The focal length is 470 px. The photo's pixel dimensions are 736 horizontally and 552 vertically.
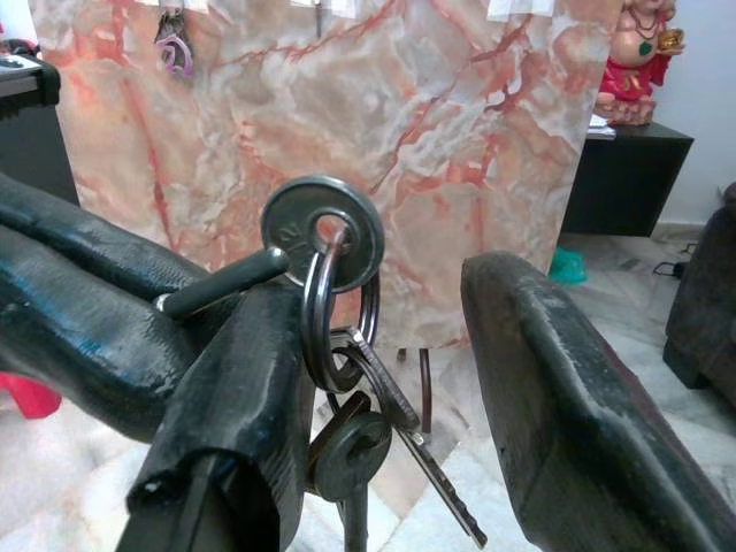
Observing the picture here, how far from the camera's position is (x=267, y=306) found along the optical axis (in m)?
0.08

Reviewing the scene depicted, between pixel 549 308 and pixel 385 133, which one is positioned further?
pixel 385 133

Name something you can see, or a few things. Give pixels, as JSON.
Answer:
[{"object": "key ring", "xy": [328, 312]}]

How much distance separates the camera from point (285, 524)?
6.7 cm

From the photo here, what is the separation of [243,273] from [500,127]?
2.628ft

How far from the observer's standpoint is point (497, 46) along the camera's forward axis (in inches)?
29.95

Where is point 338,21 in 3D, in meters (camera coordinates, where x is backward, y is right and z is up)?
(-0.733, -0.049, 0.378)

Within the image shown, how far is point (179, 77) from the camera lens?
75.8 centimetres

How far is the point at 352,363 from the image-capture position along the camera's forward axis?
0.10 m

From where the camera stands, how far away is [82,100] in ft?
2.52

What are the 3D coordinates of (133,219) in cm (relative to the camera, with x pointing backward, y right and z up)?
(-85.8, -43.9, 7.8)

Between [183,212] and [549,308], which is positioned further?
[183,212]

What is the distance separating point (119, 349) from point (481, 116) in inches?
31.46

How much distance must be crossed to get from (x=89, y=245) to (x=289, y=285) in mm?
57

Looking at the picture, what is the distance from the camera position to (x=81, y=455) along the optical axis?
39.02 inches

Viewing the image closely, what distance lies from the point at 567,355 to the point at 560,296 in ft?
0.05

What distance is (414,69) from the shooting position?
769 millimetres

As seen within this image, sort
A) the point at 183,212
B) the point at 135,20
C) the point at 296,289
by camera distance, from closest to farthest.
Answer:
the point at 296,289
the point at 135,20
the point at 183,212
